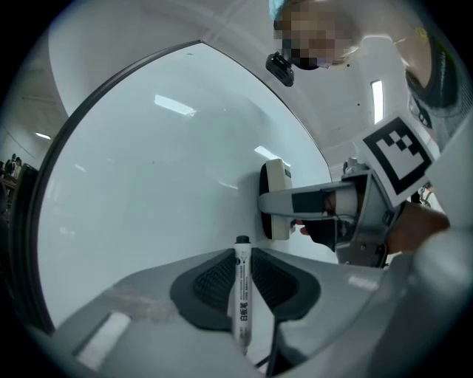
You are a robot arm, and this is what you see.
Distance from camera to the spot at pixel (x=188, y=113): does it exceed 12 inches? (Y/N)
Answer:
N
Depth-wise, the spot at pixel (x=208, y=176) or the spot at pixel (x=253, y=233): which comes first?
Answer:
the spot at pixel (x=208, y=176)
Is the spot at pixel (x=203, y=108) more distant from the camera than 10 inches? (Y/N)
Answer:
N
From the camera, how far is the spot at pixel (x=276, y=266) (inches)?
Answer:
2.6 inches
Camera distance of the spot at pixel (x=145, y=113) (inches)?
Answer:
3.6 inches
